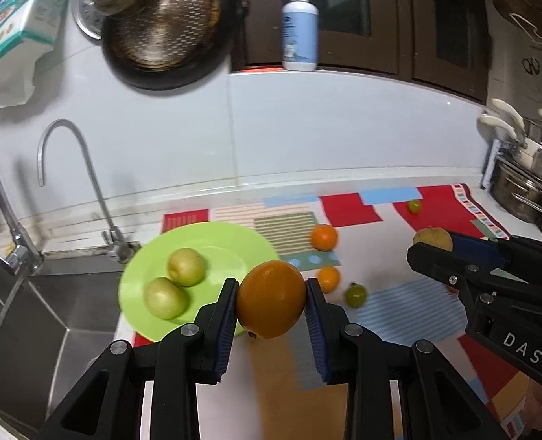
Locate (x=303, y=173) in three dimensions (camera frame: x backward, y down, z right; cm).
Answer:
(-45.0, -8.8, 6.1)

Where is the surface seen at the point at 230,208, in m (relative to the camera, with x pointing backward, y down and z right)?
(-0.433, -0.022, -0.073)

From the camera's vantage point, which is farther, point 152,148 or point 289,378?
point 152,148

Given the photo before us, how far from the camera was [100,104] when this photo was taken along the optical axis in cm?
30.3

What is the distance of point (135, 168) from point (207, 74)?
8.19 inches

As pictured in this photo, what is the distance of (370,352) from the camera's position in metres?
0.064

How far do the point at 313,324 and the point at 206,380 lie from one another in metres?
0.047

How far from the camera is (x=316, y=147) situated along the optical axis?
42.5 centimetres

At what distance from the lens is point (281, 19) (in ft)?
1.092

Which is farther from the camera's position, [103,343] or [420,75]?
[420,75]

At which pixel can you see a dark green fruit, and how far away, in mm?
(354, 294), 255 mm

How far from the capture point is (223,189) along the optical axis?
0.434 meters

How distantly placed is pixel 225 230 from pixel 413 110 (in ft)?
1.457

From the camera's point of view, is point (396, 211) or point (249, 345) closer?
point (249, 345)

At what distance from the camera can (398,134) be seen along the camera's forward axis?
43.1 centimetres

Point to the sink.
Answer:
[38,310]

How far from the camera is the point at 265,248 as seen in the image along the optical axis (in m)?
0.333

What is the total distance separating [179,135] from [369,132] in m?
0.351

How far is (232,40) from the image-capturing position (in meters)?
0.288

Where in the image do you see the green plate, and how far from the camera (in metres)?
[211, 239], 0.362 metres
